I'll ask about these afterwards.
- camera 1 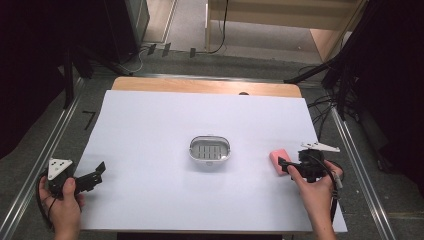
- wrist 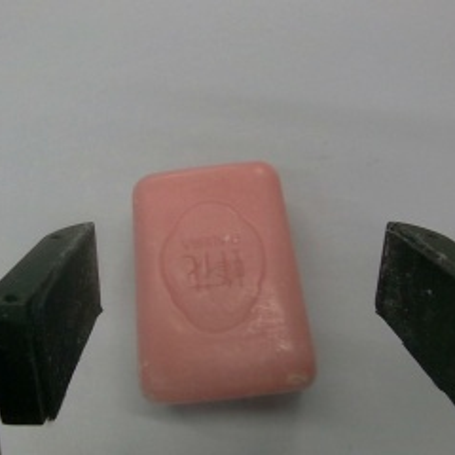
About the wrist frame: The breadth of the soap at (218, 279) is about 0.050 m.
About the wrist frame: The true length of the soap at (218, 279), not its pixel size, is 0.074 m.
